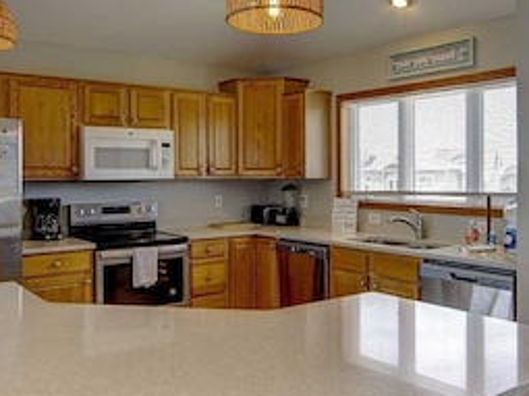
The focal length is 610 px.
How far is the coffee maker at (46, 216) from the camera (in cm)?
452.3
